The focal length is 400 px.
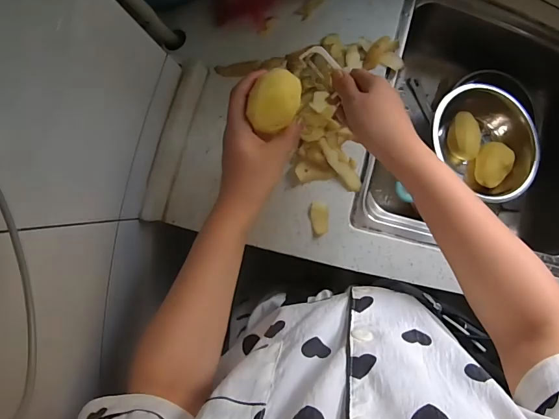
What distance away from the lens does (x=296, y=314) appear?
36.7 cm

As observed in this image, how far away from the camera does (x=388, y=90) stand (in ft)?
1.19

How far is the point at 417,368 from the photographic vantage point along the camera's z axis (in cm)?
25.0

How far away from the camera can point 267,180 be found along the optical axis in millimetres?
394

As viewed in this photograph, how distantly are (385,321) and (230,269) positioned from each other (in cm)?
16.0

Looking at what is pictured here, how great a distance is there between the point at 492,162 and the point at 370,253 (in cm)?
30.8

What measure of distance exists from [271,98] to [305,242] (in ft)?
0.80

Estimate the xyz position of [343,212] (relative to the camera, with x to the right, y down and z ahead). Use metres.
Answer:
(0.087, 0.004, 0.545)

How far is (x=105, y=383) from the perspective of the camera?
47.0 centimetres

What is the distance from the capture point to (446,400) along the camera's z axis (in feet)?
0.71

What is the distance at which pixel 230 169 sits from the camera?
0.39m

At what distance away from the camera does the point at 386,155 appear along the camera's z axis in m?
0.34

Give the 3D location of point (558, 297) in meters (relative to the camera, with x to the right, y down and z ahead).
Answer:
(0.219, 0.071, 0.255)

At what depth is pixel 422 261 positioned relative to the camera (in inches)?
20.94

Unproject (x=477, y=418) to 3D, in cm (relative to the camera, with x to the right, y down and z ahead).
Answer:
(11.8, 13.1, 20.0)
